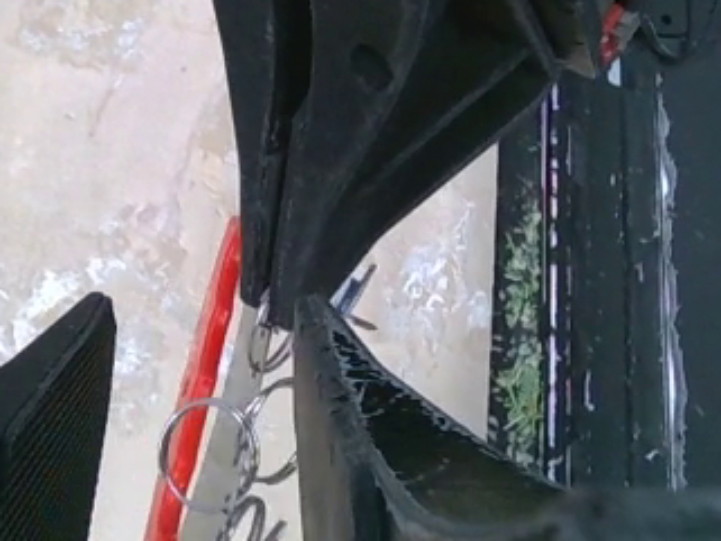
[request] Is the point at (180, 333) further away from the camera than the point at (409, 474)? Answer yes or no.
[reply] yes
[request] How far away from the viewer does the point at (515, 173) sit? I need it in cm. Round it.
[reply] 52
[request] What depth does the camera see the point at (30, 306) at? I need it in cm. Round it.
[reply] 46
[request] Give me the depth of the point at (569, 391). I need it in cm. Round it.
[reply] 49
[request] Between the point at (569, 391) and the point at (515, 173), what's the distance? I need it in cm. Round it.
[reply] 12
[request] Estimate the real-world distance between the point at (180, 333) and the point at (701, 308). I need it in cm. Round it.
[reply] 28
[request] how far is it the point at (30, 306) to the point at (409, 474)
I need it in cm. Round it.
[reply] 43
